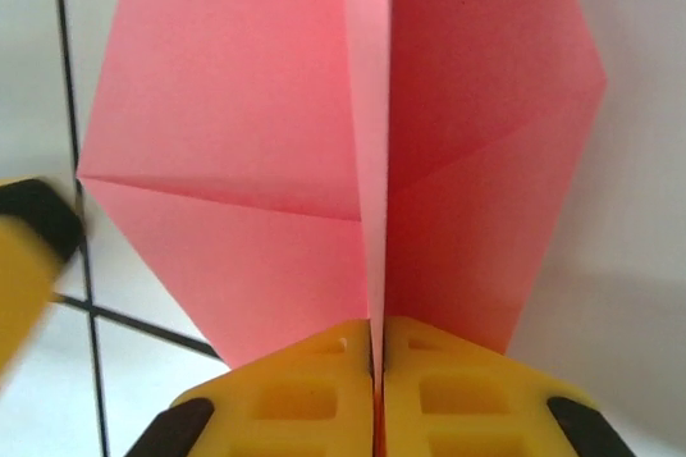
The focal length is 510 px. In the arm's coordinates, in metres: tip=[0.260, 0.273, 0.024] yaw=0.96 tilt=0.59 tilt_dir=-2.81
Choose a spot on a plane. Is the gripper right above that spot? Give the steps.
Plane: at (239, 90)
Where the gripper would land: (410, 315)
Gap right in the picture ≈ -0.025 m
Gap up in the picture ≈ 0.047 m
Picture right, in the arm's axes = (cos(yaw), sin(yaw)) = (cos(0.96), sin(0.96)) = (0.574, 0.819)
Picture up, in the arm's axes = (-sin(yaw), cos(yaw)) = (-0.819, 0.574)
Move = gap right × picture right + gap up × picture up = -0.025 × (0.574, 0.819) + 0.047 × (-0.819, 0.574) = (-0.053, 0.007) m
Goal = tip + move = (0.260, 0.273) + (-0.053, 0.007) = (0.207, 0.280) m
Distance to move = √((-0.053)² + 0.007²) = 0.053 m
Lined up (within 0.02 m)? 0.053 ≥ 0.02, so no
